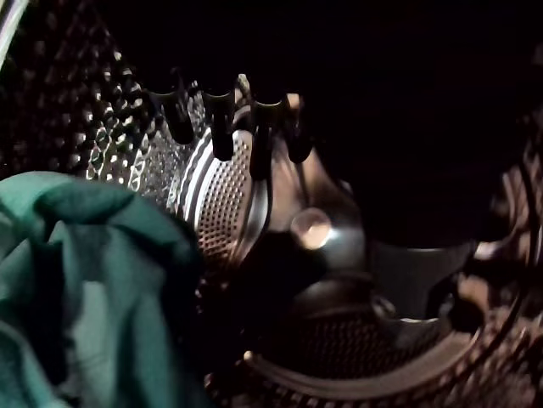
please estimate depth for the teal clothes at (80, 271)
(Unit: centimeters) 11.5 centimetres
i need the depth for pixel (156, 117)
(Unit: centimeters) 36.7 centimetres
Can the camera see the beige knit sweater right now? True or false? false
